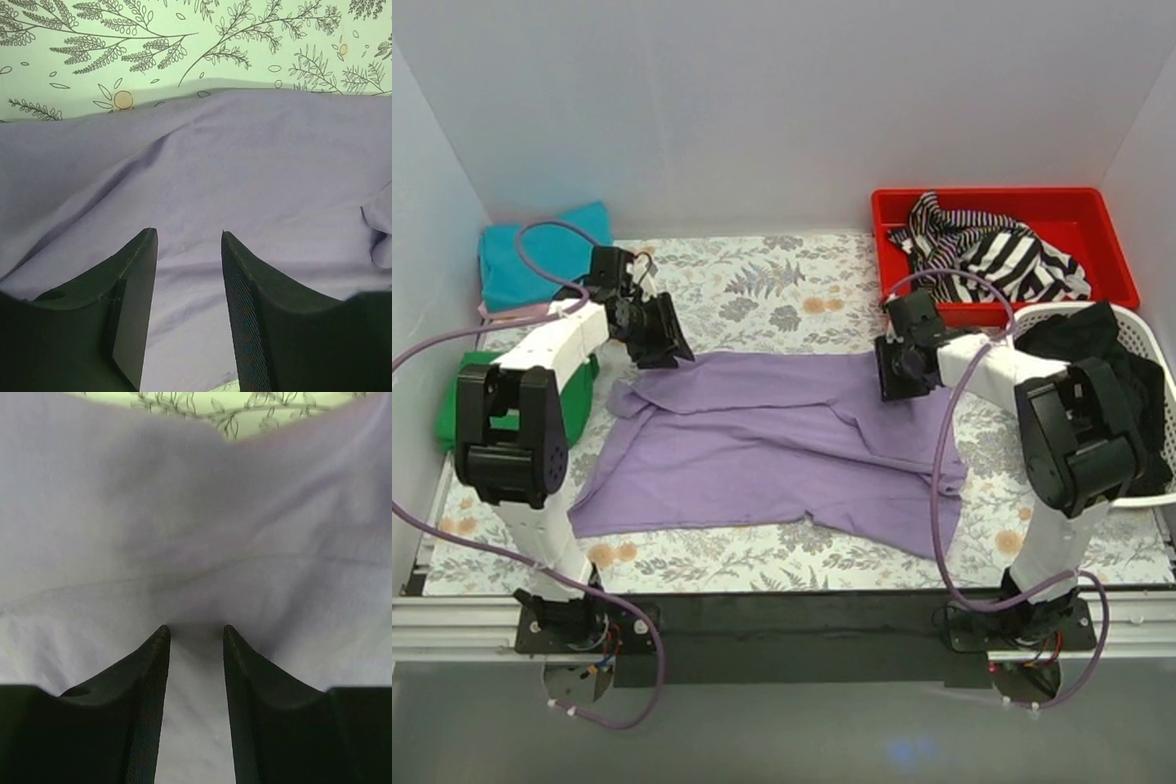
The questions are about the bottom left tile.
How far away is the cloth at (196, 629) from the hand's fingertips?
0.003 m

